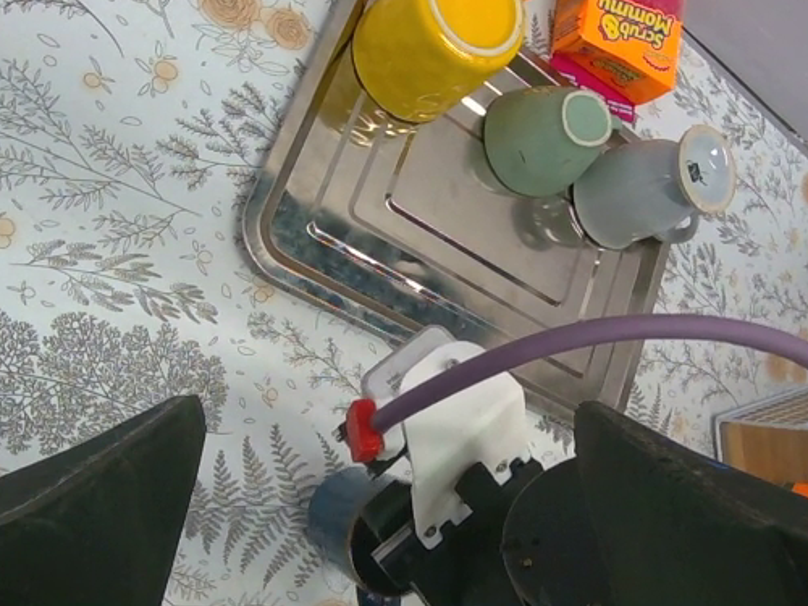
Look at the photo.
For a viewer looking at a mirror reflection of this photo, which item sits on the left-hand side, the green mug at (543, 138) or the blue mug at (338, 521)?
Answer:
The green mug.
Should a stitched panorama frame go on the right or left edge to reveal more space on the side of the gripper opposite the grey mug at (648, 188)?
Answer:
Left.
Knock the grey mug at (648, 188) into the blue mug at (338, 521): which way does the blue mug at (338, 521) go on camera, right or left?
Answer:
Left.
